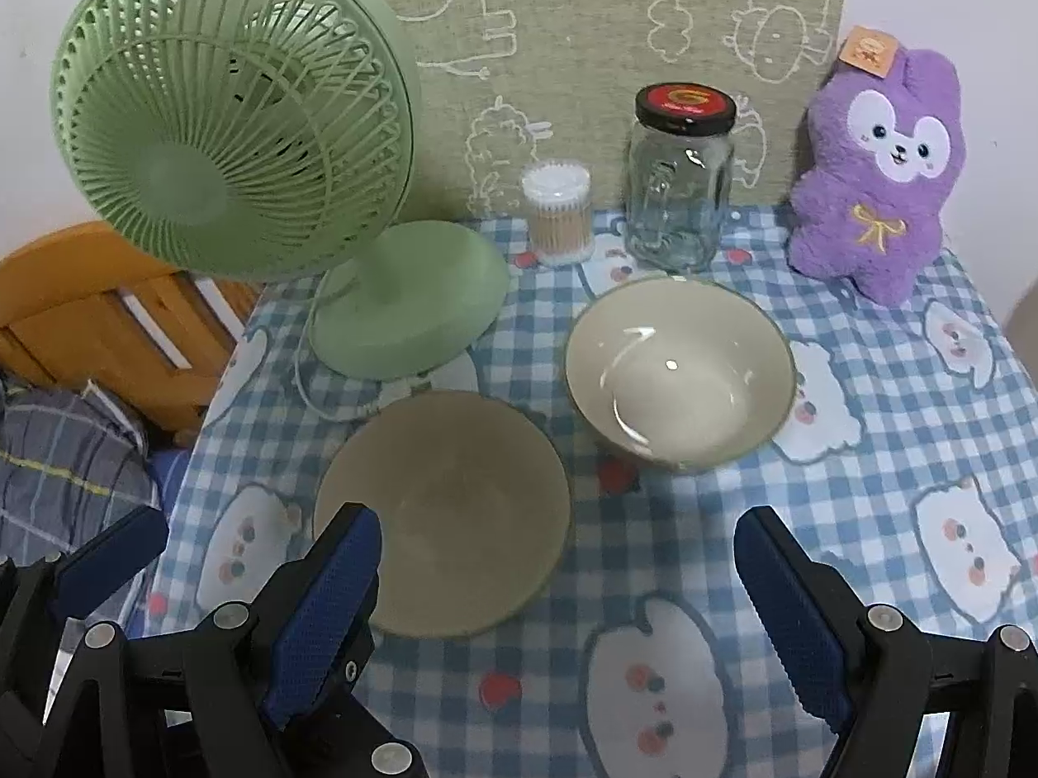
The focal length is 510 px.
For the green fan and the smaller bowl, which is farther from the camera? the smaller bowl
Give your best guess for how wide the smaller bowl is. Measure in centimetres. About 12.6 cm.
